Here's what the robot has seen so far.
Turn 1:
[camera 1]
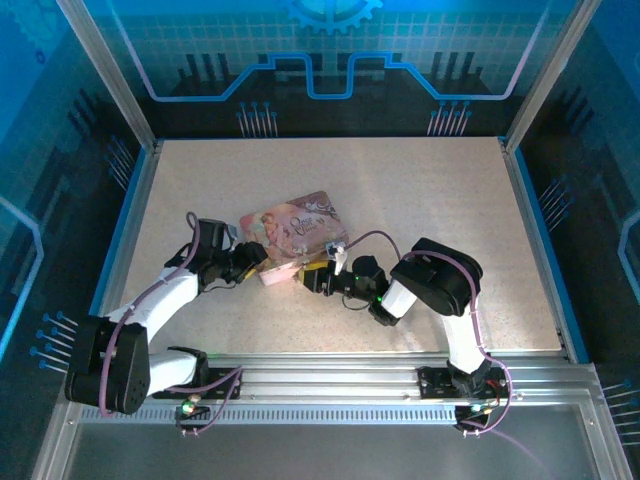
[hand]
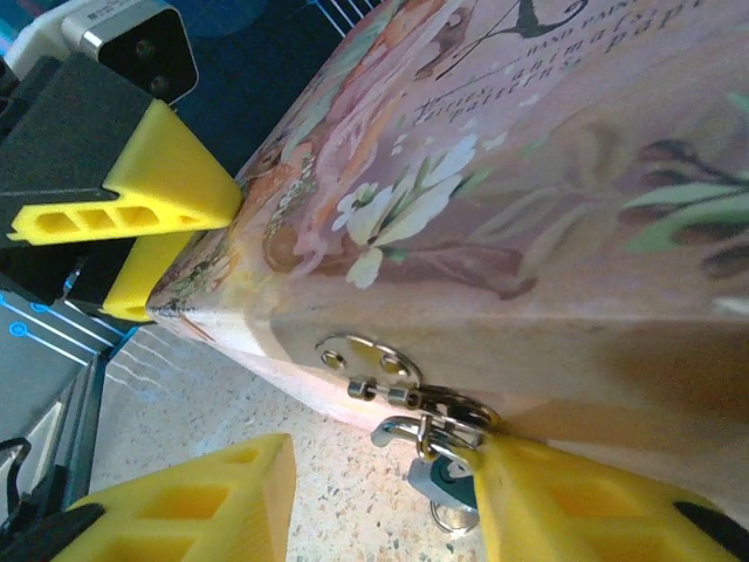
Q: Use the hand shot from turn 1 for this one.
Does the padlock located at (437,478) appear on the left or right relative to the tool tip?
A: I'd say right.
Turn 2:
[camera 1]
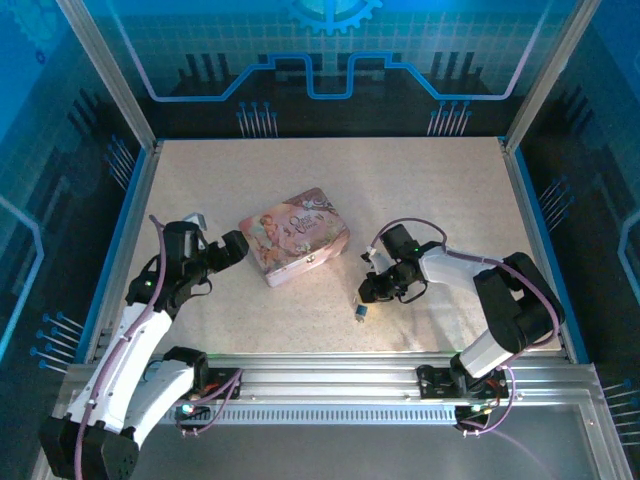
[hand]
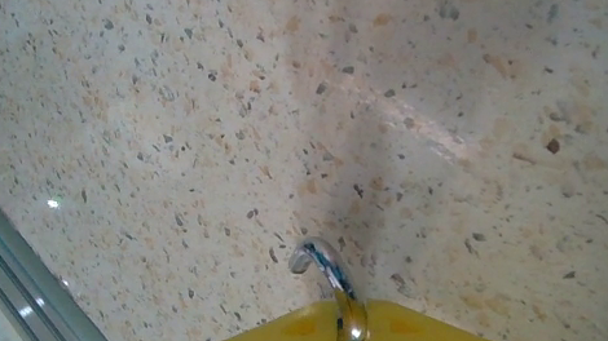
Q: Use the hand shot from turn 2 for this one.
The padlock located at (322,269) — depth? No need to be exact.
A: Depth: 11 cm.
